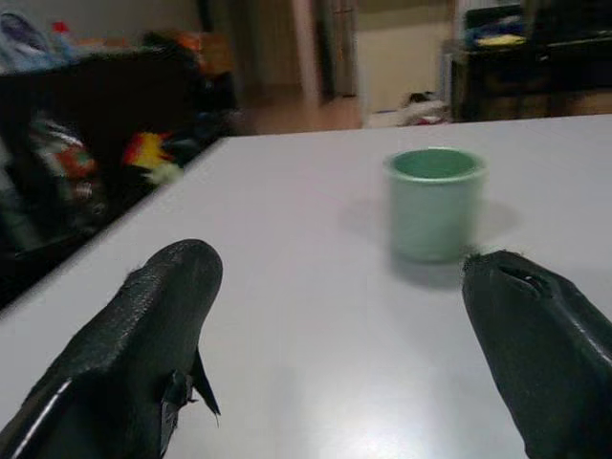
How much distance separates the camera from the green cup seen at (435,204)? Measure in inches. 11.8
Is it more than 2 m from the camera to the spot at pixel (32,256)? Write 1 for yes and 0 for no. 0
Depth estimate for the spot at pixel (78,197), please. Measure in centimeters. 136.4
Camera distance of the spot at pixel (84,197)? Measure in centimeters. 136.0
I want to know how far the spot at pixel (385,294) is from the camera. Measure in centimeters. 30.6
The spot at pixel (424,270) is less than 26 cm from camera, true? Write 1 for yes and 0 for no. 0
